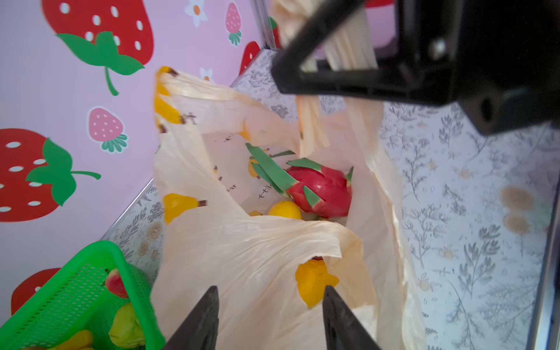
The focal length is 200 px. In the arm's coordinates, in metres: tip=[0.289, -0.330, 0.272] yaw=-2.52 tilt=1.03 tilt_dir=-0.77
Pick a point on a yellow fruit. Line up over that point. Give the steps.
Yellow fruit: pixel (281, 207)
Going straight down, the gripper lands at: (315, 305)
Offset right in the image ≈ -0.034 m
Offset up in the image ≈ 0.130 m
Image right, in the arm's axes = (cos(yaw), sin(yaw)) = (cos(-2.52), sin(-2.52)) = (-0.813, -0.582)
Image up, in the arm's axes = (-sin(yaw), cos(yaw)) = (0.582, -0.813)
Move = offset right × image right + offset up × image up = -0.034 × (-0.813, -0.582) + 0.130 × (0.582, -0.813) = (0.103, -0.086) m
New position = tip + move = (0.289, -0.330) + (0.103, -0.086) = (0.392, -0.416) m
Length of the move = √(0.103² + (-0.086)²) = 0.134 m
Lined up already (within 0.02 m)? 0.134 ≥ 0.02, so no
